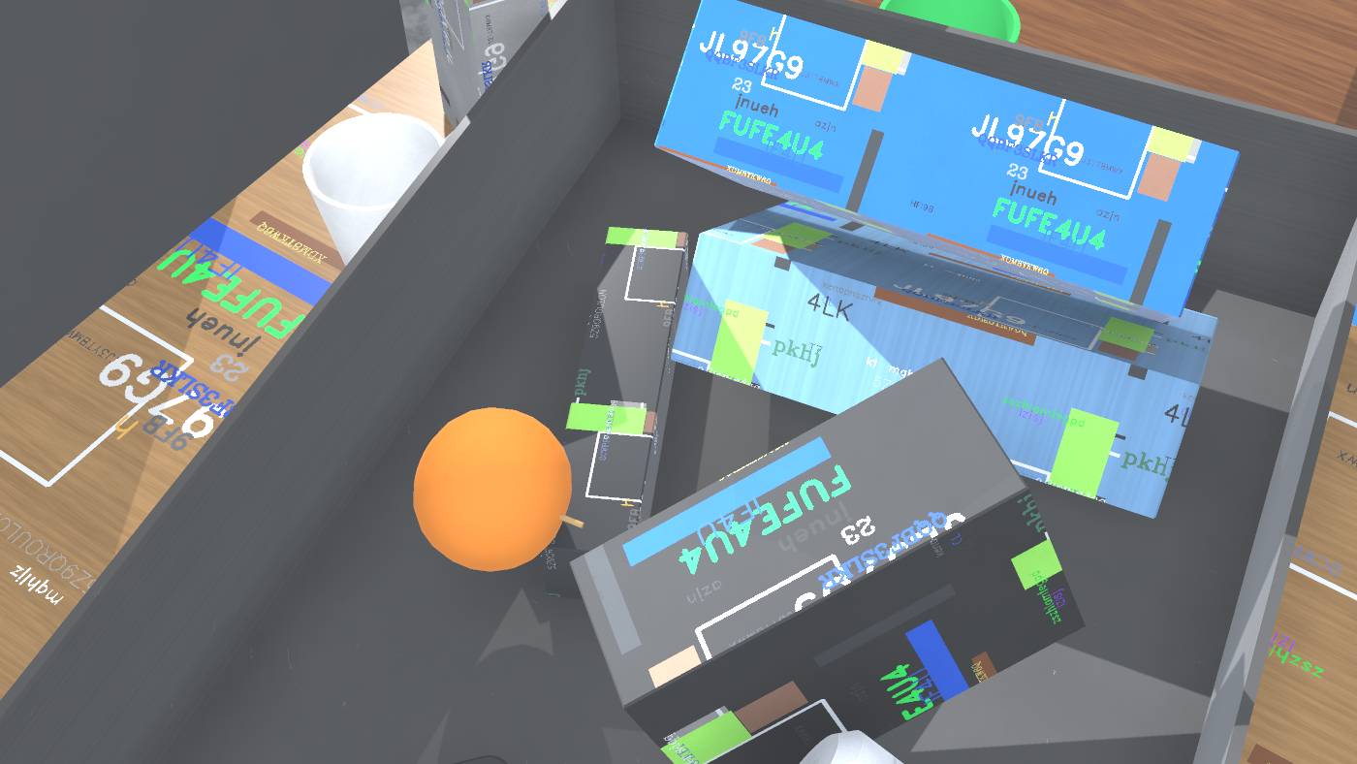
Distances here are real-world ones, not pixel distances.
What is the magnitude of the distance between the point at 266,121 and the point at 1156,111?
0.680m

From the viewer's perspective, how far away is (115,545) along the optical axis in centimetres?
76.7

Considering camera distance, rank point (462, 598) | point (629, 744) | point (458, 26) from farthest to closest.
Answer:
point (458, 26), point (462, 598), point (629, 744)

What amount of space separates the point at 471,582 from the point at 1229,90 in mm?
723

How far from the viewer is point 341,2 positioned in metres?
1.223

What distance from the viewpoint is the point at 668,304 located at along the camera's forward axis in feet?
2.629

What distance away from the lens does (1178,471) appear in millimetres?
779

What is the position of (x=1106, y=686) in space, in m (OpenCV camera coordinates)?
(0.183, 0.130, 0.707)

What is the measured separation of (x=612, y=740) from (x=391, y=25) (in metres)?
0.753

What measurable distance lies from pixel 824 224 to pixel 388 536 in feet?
0.820

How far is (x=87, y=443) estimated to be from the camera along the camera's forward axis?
2.646 feet

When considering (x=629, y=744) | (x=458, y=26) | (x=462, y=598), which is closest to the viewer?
(x=629, y=744)

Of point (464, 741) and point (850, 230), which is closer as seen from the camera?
point (464, 741)

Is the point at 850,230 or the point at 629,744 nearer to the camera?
the point at 629,744

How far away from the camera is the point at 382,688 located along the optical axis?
71.3 cm

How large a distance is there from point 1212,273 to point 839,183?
0.322 metres

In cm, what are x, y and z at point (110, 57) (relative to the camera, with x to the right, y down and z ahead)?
(-36.3, -20.7, 105.9)

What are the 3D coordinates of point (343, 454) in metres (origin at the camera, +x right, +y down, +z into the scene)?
(-0.153, 0.033, 0.756)

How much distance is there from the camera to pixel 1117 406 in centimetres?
65.1

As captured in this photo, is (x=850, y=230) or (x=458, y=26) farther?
(x=458, y=26)

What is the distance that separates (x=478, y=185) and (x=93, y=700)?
304 mm

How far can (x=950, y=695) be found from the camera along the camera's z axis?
2.051 ft

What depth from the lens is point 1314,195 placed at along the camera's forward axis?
2.581 ft
